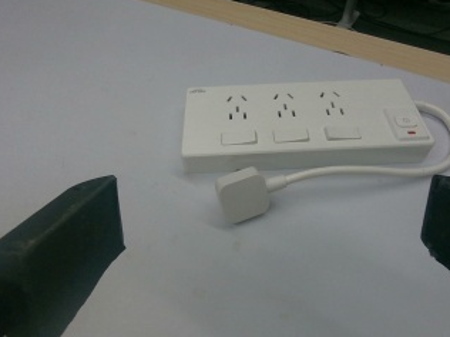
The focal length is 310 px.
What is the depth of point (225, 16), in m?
0.470
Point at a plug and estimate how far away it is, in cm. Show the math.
Position in the image: (242, 192)
Endpoints: (221, 203), (267, 186)
Apparent size = sqrt((267 - 221)^2 + (203 - 186)^2) = 49 px
Actual size ≈ 3.6 cm
Distance from the camera = focal length * actual size / apparent size = 310 * 3.6 / 49 = 22.8 cm
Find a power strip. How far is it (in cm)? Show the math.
Position in the image: (339, 122)
Endpoints: (184, 130), (422, 120)
Apparent size = sqrt((422 - 184)^2 + (130 - 120)^2) = 238 px
Actual size ≈ 20.8 cm
Distance from the camera = focal length * actual size / apparent size = 310 * 20.8 / 238 = 27.1 cm
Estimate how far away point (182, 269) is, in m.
0.222
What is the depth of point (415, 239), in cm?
23.3
